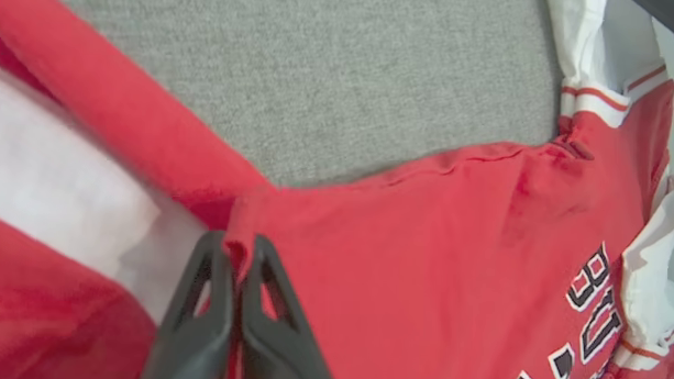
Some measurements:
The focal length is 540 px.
Input: I'd like the distance from the camera to the surface at x=473, y=292. In inches, please. Digits only.
Output: 8.2
Input: Next, the distance between the surface at x=468, y=63 and the surface at x=599, y=375. In inches, please. Digits only.
Output: 7.4
Input: If I'm looking through this camera, how far away is the surface at x=599, y=375, in inches? Digits only.
Output: 12.2
Input: If you measured from the camera, would the surface at x=107, y=120 or the surface at x=468, y=63 be closer?
Output: surface at x=107, y=120
Input: how far apart the surface at x=54, y=24 and the surface at x=107, y=120
In inches, please. Digits only.
Output: 0.8
Input: From the camera, how far is the surface at x=545, y=337, in inches? Digits only.
Output: 10.2
Input: How far does the surface at x=545, y=337 sit from the surface at x=84, y=209, in inches? Digits only.
Output: 8.7
Input: What's the depth of the surface at x=54, y=24 in this frame, in inches? Digits only.
Output: 3.7
